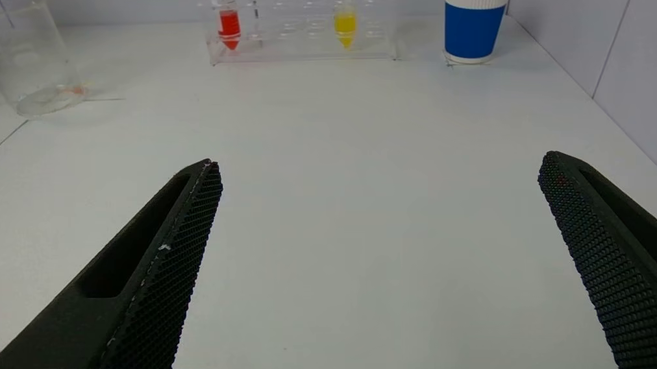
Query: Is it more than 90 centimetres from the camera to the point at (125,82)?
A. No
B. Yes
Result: A. No
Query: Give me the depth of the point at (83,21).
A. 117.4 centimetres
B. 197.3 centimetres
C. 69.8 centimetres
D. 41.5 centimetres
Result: C. 69.8 centimetres
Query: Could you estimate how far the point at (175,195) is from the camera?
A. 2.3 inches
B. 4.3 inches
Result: B. 4.3 inches
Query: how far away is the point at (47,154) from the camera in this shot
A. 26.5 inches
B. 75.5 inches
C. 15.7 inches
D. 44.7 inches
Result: C. 15.7 inches
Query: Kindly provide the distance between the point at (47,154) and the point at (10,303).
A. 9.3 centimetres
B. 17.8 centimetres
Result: B. 17.8 centimetres
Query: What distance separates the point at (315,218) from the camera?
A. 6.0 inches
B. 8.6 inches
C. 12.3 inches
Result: C. 12.3 inches
